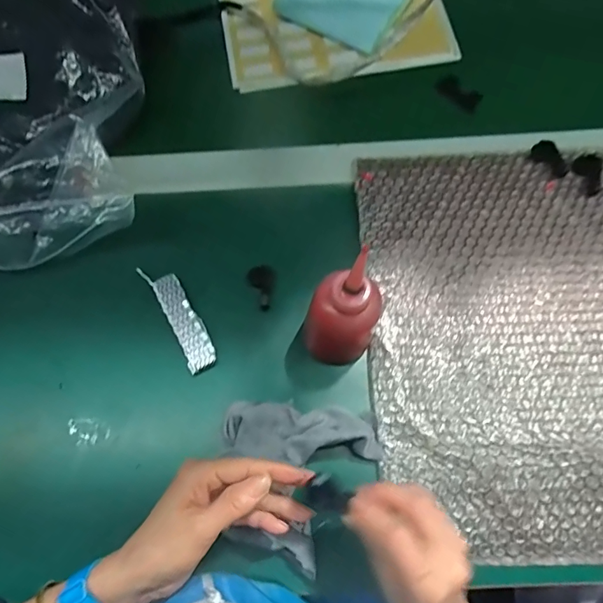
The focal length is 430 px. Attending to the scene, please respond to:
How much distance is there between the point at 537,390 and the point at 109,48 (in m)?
0.567

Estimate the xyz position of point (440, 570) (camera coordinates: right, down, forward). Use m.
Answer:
(0.080, 0.156, 0.242)

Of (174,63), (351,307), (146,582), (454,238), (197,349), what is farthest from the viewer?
(174,63)

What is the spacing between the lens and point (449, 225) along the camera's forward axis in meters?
0.461

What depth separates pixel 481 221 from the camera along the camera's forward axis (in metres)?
0.464

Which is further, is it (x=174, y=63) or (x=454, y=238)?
(x=174, y=63)

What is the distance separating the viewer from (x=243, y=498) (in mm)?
270

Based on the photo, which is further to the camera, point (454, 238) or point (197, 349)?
point (454, 238)

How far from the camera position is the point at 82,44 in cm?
47.5

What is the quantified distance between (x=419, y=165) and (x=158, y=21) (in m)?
0.349

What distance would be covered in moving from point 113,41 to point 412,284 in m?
0.422

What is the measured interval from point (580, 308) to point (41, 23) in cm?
61.4

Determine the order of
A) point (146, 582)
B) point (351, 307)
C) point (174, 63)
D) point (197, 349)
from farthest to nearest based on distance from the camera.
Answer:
point (174, 63) → point (197, 349) → point (351, 307) → point (146, 582)

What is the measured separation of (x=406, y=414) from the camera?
1.279 ft

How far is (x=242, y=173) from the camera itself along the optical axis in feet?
1.643

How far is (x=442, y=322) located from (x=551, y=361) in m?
0.105

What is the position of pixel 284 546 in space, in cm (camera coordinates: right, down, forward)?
(-1.4, 19.9, 33.4)

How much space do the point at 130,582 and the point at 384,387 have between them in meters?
0.253

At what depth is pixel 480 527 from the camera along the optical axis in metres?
0.360

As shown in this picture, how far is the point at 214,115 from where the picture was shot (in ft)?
1.949

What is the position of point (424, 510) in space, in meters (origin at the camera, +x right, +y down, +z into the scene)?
(0.075, 0.129, 0.259)

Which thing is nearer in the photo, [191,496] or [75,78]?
[191,496]

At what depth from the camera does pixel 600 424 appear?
39.5cm
